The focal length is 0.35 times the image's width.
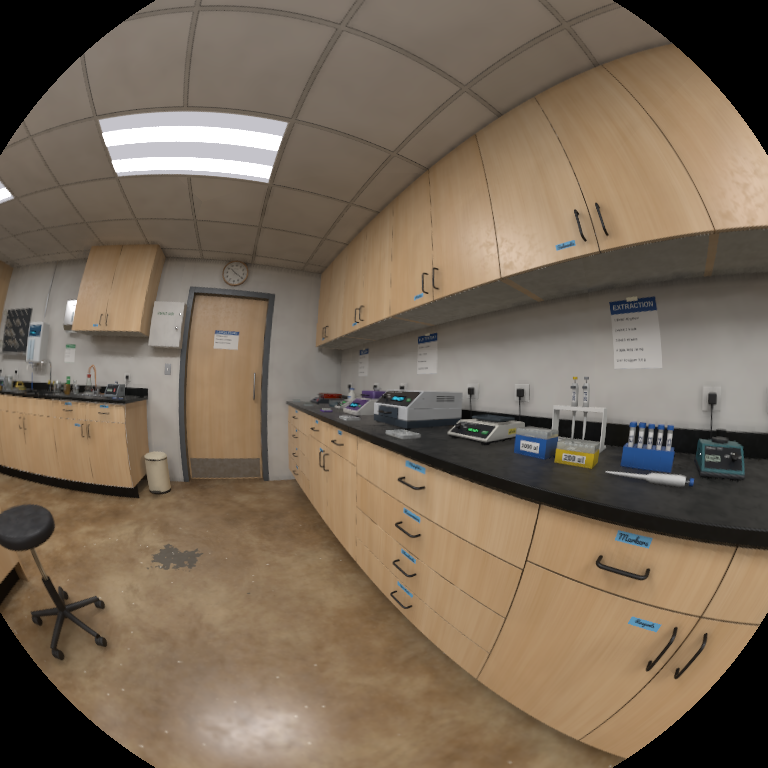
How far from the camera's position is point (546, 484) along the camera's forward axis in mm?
472

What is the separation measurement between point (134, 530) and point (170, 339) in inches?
70.28

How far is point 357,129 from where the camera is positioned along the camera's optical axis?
95.5cm

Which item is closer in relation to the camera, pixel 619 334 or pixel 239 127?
pixel 619 334

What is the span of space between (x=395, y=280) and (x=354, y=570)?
1.767 meters

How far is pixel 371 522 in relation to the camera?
109.7cm

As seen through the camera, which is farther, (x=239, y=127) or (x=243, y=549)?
(x=243, y=549)

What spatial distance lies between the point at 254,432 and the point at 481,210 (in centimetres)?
287.8

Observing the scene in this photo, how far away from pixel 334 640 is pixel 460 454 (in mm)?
999

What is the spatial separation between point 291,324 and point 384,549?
2534mm

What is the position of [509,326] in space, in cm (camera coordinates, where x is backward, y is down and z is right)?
(-123.7, -29.0, 63.3)

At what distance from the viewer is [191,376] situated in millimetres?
2359

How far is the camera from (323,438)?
1688mm

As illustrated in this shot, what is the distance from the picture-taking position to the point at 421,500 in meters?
0.813

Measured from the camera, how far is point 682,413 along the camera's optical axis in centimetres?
51.4

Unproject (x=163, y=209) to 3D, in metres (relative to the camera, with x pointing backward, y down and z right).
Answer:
(-1.296, -1.384, -1.748)

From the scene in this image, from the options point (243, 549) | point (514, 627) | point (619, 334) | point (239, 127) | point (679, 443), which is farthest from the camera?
point (243, 549)

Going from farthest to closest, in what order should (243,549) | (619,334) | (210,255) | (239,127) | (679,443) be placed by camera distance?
1. (210,255)
2. (243,549)
3. (239,127)
4. (619,334)
5. (679,443)

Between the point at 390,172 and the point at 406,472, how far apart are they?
1.678 m

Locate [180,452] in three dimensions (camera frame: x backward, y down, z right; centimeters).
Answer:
(-221.4, 72.4, -215.0)

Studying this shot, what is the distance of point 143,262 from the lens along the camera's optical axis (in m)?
1.683

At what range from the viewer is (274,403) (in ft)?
9.088
